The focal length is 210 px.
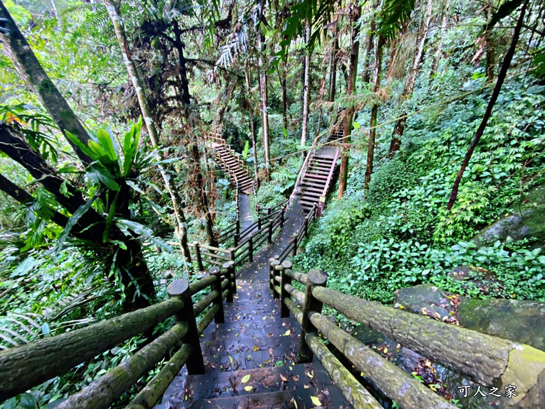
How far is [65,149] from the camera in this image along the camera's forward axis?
666 centimetres

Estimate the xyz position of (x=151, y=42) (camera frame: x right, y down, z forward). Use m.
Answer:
(-2.39, -3.22, 4.20)

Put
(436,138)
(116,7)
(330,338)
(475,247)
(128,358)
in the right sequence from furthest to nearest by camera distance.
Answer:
(436,138) > (475,247) > (116,7) > (330,338) > (128,358)

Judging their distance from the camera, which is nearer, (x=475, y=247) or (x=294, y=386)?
(x=294, y=386)

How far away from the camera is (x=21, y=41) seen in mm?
2092

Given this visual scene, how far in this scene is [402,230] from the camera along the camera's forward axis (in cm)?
482

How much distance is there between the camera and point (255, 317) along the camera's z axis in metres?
3.62

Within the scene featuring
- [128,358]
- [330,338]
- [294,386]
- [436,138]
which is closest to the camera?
[128,358]

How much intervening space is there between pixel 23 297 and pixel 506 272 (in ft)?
22.2

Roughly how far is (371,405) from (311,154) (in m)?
10.7

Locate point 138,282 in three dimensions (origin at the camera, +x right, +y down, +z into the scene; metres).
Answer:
(-1.66, 0.97, 2.63)

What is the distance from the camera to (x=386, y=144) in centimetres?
809

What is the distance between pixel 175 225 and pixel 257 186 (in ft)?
27.1

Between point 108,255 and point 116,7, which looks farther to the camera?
point 116,7

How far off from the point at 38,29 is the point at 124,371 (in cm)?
572

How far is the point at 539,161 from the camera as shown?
4.00 meters

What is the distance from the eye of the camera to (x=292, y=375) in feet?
6.83

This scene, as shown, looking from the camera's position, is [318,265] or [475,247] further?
[318,265]

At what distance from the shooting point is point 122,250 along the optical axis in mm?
2463

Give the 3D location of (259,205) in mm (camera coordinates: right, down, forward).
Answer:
(-717, 44, 11625)

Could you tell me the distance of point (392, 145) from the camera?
6.87 meters

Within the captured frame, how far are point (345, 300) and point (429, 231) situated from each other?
13.7 feet

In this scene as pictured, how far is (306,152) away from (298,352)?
1085 cm
